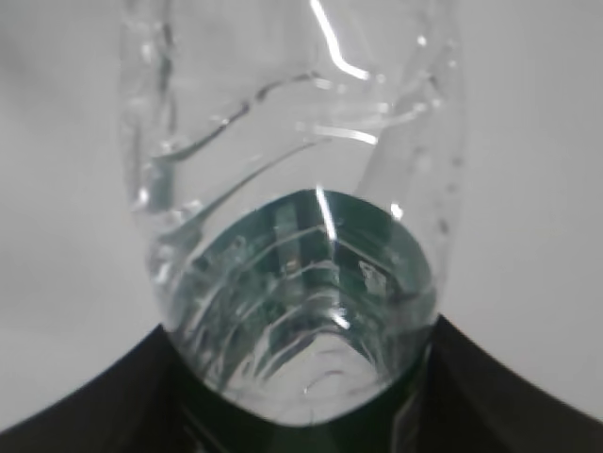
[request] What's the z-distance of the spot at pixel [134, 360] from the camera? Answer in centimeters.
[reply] 8.4
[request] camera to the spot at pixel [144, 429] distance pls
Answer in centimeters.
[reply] 6.8
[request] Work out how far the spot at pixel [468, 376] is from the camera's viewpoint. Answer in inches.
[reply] 3.1
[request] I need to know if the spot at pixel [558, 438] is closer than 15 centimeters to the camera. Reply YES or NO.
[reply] YES
